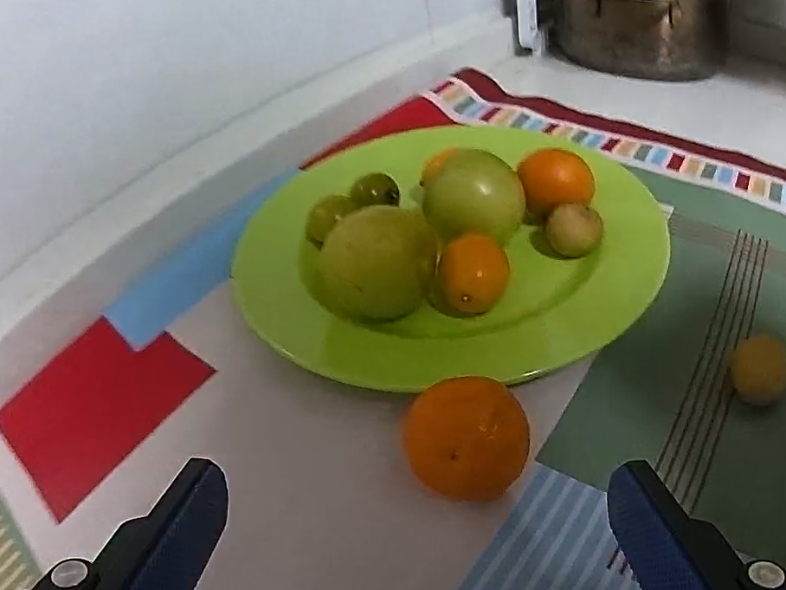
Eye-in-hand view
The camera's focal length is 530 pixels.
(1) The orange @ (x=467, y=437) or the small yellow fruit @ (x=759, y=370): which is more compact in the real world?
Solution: The small yellow fruit.
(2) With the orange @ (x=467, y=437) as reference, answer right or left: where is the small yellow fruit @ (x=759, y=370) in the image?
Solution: Right.
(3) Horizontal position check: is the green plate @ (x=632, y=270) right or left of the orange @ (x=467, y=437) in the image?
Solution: Right.
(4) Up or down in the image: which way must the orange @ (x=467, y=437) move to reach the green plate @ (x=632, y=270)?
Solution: Up.
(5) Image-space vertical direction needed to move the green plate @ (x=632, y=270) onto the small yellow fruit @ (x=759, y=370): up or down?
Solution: Down.
